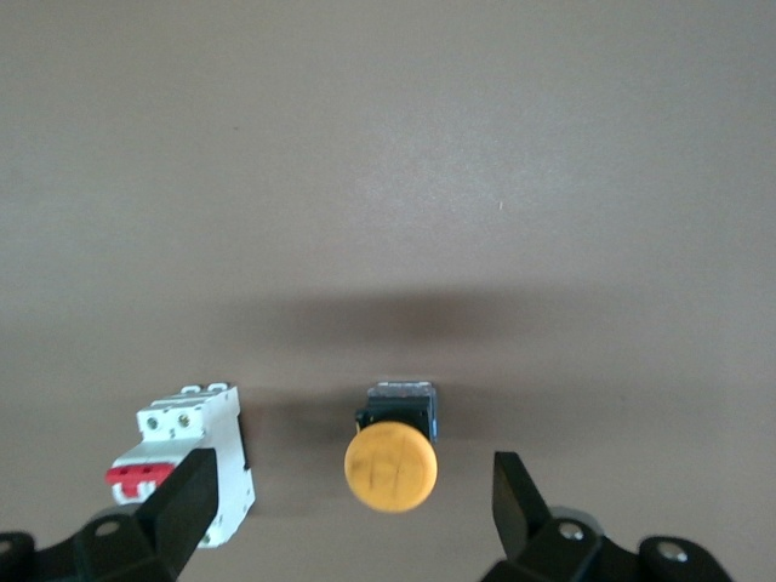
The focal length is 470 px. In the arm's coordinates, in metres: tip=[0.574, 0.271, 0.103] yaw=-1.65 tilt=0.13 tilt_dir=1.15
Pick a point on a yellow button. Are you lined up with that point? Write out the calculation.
Yellow button: pixel (389, 457)
Where the gripper would land: (374, 428)
Gap right in the picture ≈ 0.006 m
Gap up in the picture ≈ -0.011 m
Picture right, in the arm's axes = (cos(yaw), sin(yaw)) = (cos(-1.65), sin(-1.65)) = (-0.079, -0.997)
Picture up, in the arm's axes = (-sin(yaw), cos(yaw)) = (0.997, -0.079)
Move = gap right × picture right + gap up × picture up = 0.006 × (-0.079, -0.997) + (-0.011) × (0.997, -0.079) = (-0.011, -0.005) m
Goal = tip + move = (0.574, 0.271) + (-0.011, -0.005) = (0.563, 0.266) m
Distance to move = √((-0.011)² + (-0.005)²) = 0.012 m
Lined up (within 0.02 m)? 0.012 < 0.02, so yes
